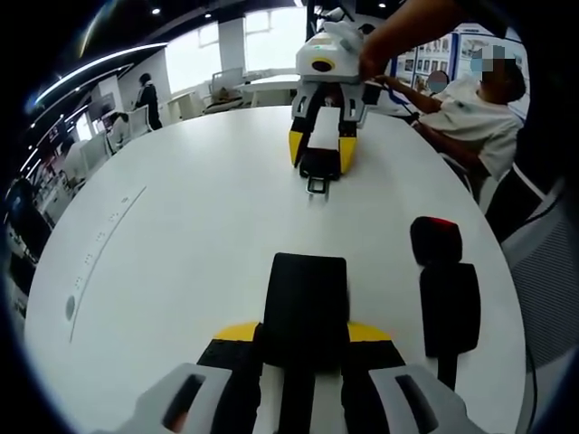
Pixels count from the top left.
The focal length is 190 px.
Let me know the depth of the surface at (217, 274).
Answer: 6.1 in
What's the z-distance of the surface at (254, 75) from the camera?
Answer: 118.8 in
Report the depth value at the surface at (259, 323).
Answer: 4.0 in
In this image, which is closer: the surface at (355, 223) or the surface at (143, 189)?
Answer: the surface at (355, 223)
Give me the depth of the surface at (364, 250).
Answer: 6.6 in
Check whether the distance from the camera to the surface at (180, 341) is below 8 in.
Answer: yes
